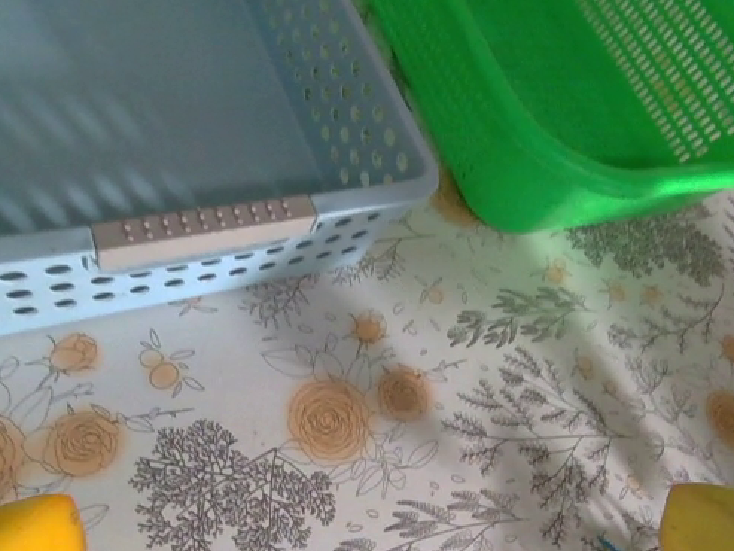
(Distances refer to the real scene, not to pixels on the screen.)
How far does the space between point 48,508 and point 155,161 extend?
250 mm

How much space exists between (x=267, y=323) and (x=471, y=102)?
0.529 ft

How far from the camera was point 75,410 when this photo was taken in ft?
0.772

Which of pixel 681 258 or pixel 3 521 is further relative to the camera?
pixel 681 258

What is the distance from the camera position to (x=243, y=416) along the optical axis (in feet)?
0.845

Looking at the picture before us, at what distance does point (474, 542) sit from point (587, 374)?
12.6 centimetres

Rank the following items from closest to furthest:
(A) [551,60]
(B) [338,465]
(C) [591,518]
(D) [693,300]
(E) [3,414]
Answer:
(E) [3,414] → (B) [338,465] → (C) [591,518] → (D) [693,300] → (A) [551,60]

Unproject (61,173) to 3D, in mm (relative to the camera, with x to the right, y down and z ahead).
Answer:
(-150, -50, 284)

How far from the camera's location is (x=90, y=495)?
22.1 centimetres

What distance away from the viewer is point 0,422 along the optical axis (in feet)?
0.734

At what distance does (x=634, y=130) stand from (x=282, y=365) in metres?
0.353

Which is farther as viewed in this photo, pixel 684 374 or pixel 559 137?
pixel 559 137

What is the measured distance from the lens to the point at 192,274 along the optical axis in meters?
0.251

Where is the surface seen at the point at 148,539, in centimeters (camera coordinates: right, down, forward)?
(-8.6, 10.4, 22.0)

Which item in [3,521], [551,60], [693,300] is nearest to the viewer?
[3,521]

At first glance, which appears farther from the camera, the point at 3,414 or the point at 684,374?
the point at 684,374

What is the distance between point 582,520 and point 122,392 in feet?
0.758

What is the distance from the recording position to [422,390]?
29.4cm

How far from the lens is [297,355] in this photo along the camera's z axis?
0.281 m

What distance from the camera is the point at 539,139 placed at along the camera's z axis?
0.270 m

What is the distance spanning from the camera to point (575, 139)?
1.436 ft

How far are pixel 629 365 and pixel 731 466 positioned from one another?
0.272 feet

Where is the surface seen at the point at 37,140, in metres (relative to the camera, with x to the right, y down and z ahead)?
(-0.164, -0.067, 0.289)
